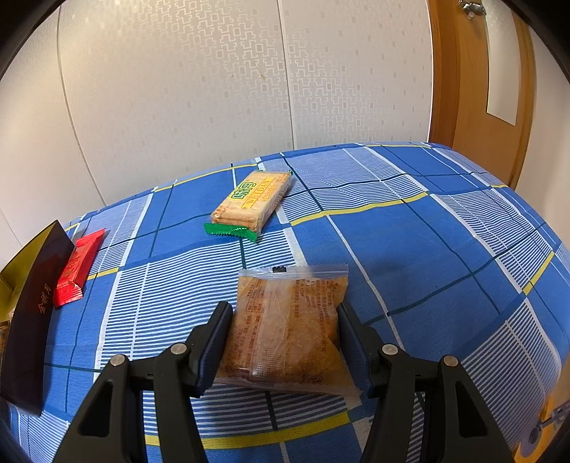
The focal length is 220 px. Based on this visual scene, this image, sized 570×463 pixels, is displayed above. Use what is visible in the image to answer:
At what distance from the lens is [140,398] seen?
0.056 meters

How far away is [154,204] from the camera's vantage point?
0.854 feet

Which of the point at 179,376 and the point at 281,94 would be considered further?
the point at 281,94

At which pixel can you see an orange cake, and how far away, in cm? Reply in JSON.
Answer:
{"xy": [289, 342], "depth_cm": 9.6}

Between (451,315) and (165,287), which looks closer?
(451,315)

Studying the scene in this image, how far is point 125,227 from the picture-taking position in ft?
0.759

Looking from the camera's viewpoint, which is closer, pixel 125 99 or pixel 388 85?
pixel 125 99

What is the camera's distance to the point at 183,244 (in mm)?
191

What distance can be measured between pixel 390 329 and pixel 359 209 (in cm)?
12.1

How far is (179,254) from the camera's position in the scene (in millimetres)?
181

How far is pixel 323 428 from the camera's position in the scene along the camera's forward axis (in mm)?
79

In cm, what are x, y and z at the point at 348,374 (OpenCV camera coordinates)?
(3.1, 6.1, 8.9)

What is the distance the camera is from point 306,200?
0.219 meters

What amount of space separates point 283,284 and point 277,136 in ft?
1.030

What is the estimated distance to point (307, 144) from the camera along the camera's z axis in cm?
37.4

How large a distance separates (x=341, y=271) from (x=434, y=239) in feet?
0.343

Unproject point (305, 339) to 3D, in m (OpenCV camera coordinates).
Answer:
(0.010, 0.043, 0.097)

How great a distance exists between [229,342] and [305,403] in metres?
0.051

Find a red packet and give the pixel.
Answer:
(77, 267)

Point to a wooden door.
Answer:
(477, 89)
